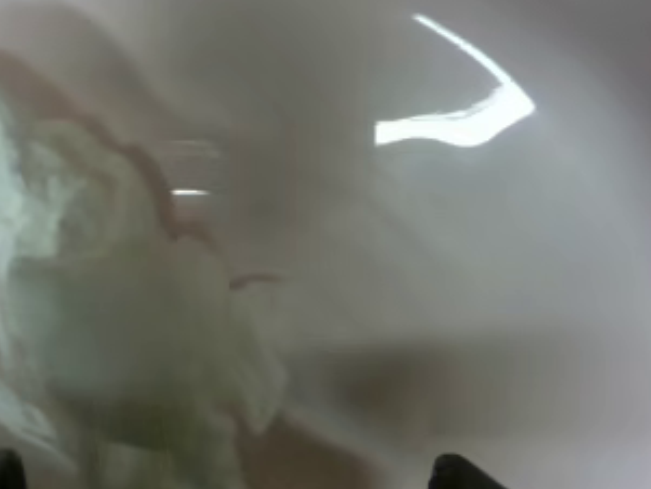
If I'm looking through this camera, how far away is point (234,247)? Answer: 0.105 meters
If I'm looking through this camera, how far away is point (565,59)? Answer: 0.092 meters
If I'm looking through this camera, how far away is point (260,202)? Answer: 0.104 meters
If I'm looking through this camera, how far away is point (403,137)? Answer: 0.100 meters
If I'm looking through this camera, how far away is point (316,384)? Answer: 0.111 meters
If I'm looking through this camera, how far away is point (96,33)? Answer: 0.095 meters
